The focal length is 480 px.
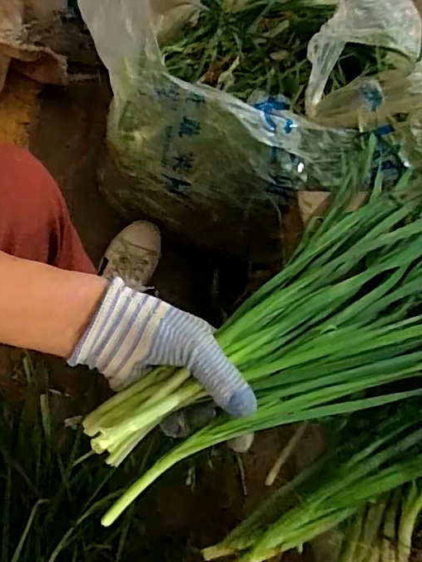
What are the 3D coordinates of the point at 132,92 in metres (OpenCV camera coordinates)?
(-0.104, -0.247, 0.604)

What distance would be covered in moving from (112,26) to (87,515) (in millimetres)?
680

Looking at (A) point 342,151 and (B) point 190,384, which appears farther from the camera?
(A) point 342,151

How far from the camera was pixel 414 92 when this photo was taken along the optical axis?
631 mm

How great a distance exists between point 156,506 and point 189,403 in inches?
18.27

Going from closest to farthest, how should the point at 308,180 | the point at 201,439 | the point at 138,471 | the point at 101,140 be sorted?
the point at 201,439 → the point at 308,180 → the point at 138,471 → the point at 101,140

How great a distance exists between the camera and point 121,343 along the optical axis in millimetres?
325

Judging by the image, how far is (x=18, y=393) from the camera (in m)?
0.76

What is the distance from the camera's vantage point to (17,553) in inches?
24.45

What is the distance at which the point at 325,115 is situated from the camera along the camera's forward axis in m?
0.69

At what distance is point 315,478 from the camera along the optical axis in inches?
14.38

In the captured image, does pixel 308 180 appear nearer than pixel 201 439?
No

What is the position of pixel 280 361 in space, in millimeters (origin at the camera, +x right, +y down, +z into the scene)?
(47, 57, 353)

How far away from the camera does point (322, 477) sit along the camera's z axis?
1.193ft

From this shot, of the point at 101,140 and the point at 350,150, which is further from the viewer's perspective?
the point at 101,140

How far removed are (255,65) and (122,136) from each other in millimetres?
311

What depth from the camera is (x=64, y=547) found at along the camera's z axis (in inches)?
25.29

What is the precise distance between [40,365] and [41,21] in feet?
2.31

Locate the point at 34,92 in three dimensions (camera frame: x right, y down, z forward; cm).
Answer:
(-39.1, -41.5, 99.2)

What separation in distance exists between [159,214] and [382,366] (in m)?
0.54

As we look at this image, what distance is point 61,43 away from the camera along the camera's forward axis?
3.212 feet

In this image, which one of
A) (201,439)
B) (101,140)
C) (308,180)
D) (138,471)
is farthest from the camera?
(101,140)

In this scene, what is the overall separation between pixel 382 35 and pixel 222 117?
0.27 m
